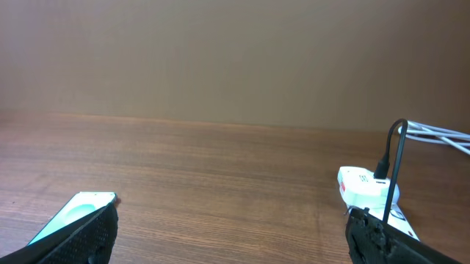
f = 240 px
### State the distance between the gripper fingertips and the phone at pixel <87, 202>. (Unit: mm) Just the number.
351

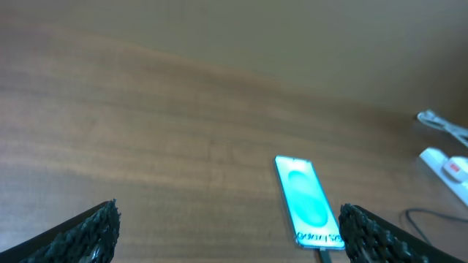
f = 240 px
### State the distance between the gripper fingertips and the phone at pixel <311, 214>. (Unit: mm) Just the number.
257

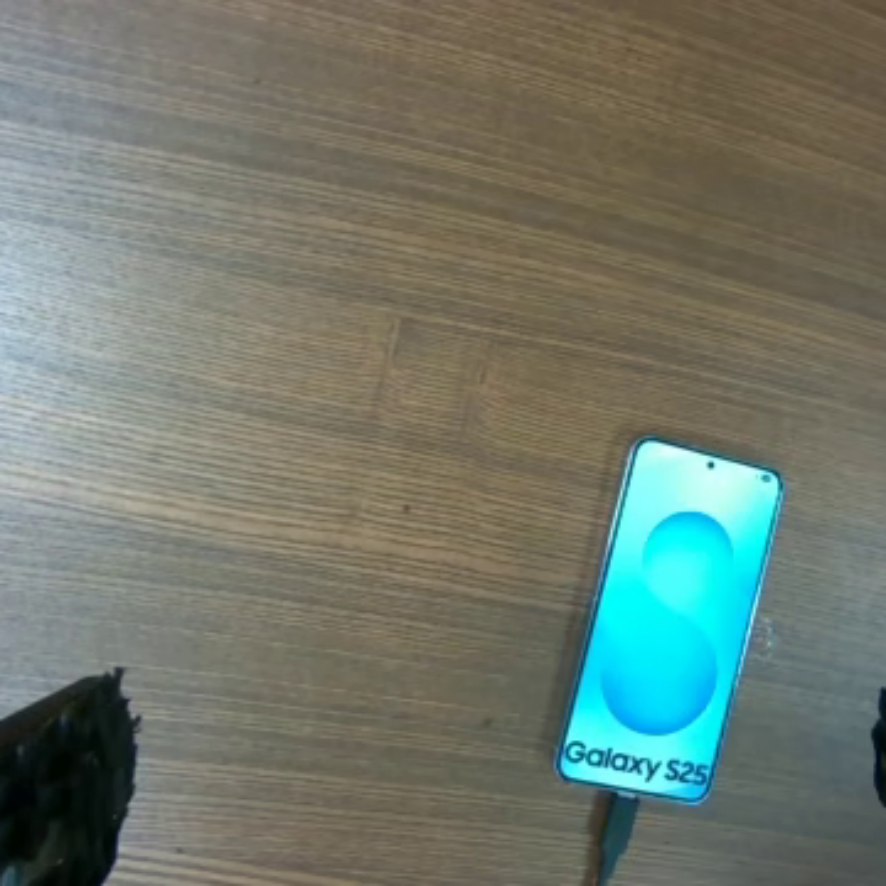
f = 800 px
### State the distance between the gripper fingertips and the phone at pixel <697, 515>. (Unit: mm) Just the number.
252

